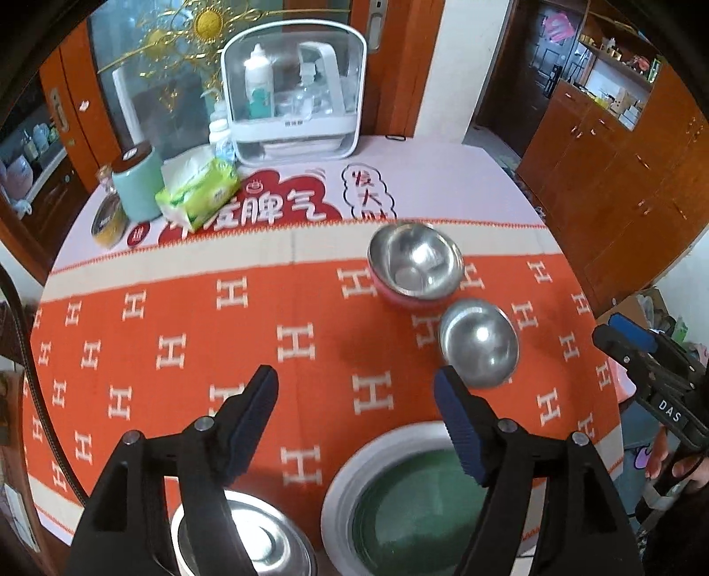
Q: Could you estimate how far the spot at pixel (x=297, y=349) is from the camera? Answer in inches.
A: 12.6 in
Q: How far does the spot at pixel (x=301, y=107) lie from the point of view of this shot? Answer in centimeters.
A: 41.1 cm
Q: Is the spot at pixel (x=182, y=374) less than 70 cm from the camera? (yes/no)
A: Yes
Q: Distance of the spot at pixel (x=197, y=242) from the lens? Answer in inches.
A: 15.2 in
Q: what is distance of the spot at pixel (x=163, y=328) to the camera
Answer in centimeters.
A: 31.2 cm
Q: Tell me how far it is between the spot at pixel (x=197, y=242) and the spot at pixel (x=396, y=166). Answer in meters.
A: 0.420 m
